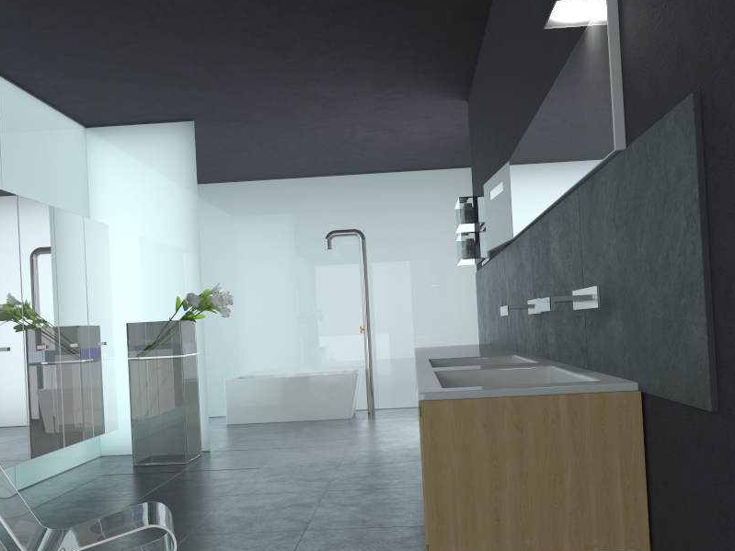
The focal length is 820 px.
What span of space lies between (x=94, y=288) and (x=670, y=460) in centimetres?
703

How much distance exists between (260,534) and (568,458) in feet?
10.2

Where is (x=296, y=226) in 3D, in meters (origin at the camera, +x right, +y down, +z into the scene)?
(-1.14, -0.78, 13.16)

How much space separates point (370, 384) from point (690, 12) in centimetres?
1037

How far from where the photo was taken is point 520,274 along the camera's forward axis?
5414 mm

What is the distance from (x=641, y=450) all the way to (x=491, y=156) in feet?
15.3

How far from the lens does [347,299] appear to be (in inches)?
514

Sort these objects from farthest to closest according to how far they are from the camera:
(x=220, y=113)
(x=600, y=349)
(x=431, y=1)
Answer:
(x=220, y=113) → (x=431, y=1) → (x=600, y=349)

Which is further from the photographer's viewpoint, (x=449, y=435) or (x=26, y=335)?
(x=26, y=335)

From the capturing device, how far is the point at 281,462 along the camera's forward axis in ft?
26.8

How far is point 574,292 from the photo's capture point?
360 centimetres

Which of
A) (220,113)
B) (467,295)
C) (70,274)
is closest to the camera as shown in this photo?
(70,274)

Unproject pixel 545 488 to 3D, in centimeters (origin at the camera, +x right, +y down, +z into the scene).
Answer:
(59, 70, 266)

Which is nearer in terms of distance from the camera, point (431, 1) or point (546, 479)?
point (546, 479)

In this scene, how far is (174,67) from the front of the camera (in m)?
7.60

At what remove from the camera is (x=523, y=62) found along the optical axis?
16.3ft

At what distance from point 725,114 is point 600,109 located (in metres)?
1.06

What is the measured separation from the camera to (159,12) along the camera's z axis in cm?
632

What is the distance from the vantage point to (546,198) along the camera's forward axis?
4146 millimetres

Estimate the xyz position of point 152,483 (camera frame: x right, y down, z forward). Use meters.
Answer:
(-1.96, 1.89, 7.36)

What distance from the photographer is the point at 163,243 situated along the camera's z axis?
936 cm

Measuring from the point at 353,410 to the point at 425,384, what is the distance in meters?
9.23
